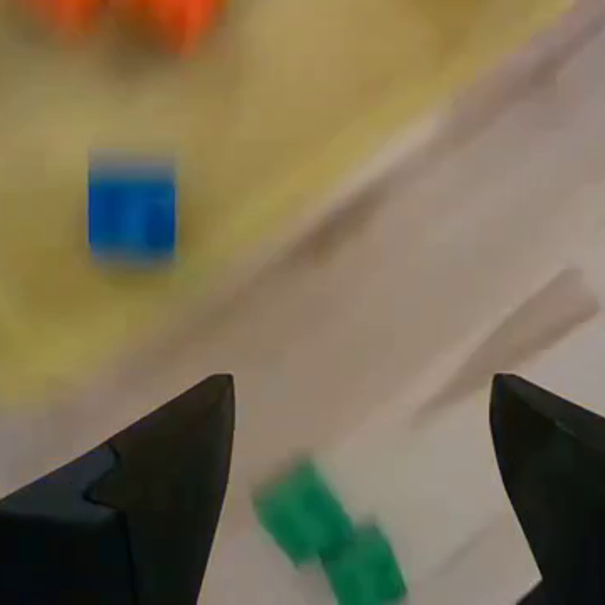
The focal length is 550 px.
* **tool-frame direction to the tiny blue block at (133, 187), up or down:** Up.
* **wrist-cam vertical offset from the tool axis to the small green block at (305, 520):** 12.8 cm down.
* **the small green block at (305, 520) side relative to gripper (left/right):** Left.
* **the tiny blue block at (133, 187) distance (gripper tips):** 14.2 cm.
